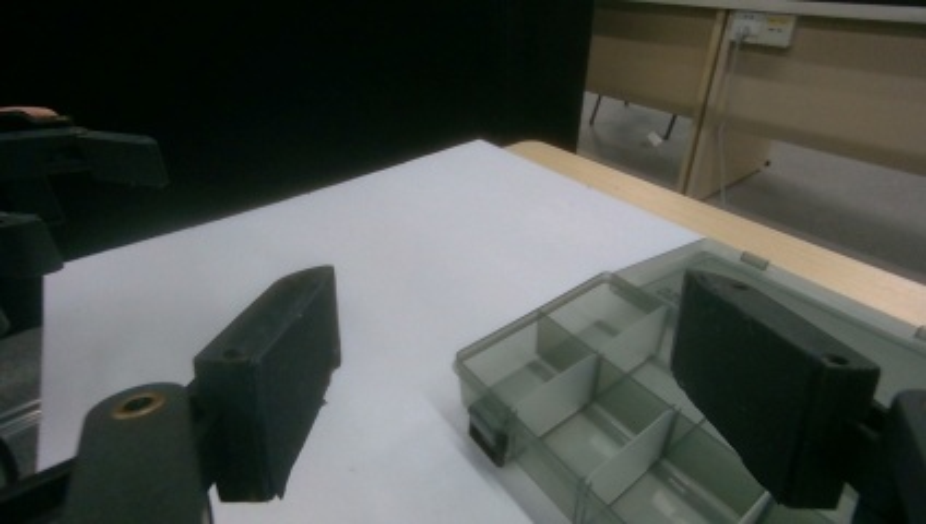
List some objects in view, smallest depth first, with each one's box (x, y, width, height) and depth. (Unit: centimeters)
1. clear plastic compartment box: [454, 240, 472, 284], 27.0 cm
2. white power strip: [729, 11, 68, 37], 135.5 cm

